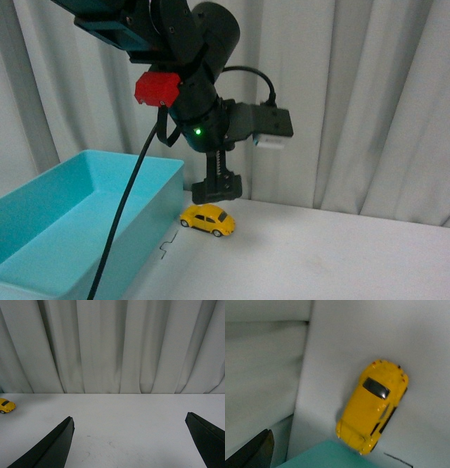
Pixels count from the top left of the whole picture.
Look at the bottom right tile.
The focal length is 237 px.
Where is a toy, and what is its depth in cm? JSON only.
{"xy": [373, 406], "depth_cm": 21.4}
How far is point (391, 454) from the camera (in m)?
0.253
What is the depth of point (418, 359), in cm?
22.0
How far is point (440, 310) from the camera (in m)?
0.204
